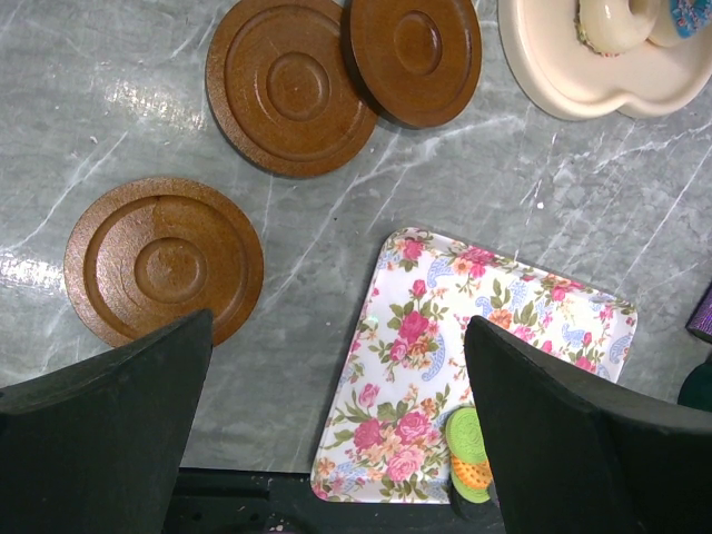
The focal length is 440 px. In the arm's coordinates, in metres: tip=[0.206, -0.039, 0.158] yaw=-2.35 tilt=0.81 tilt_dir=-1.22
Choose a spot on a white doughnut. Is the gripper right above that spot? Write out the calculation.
White doughnut: at (614, 25)
Where the gripper would land: (255, 263)
Offset right in the image ≈ 0.271 m
Offset up in the image ≈ 0.177 m
Image right, in the arm's axes = (cos(yaw), sin(yaw)) = (cos(-2.35), sin(-2.35)) = (-0.703, -0.711)
Image up, in the arm's axes = (-sin(yaw), cos(yaw)) = (0.711, -0.703)
Move = offset right × image right + offset up × image up = 0.271 × (-0.703, -0.711) + 0.177 × (0.711, -0.703) = (-0.065, -0.317) m
New position = tip + move = (0.206, -0.039) + (-0.065, -0.317) = (0.141, -0.356) m
Distance to move = √((-0.065)² + (-0.317)²) = 0.324 m
Lined up (within 0.02 m)? 0.324 ≥ 0.02, so no
